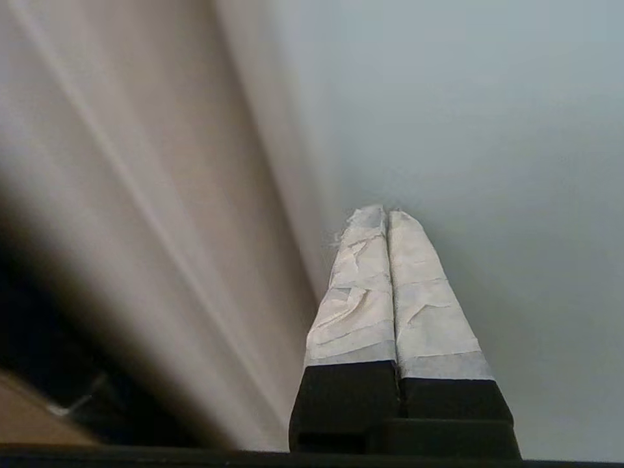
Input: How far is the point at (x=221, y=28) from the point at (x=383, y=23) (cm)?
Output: 5.6
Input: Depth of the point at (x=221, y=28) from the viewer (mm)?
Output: 149
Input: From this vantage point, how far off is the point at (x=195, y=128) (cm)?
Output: 16.6
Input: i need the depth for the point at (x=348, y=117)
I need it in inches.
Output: 6.2
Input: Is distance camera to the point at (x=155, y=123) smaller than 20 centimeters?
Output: Yes
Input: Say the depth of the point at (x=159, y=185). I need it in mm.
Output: 180
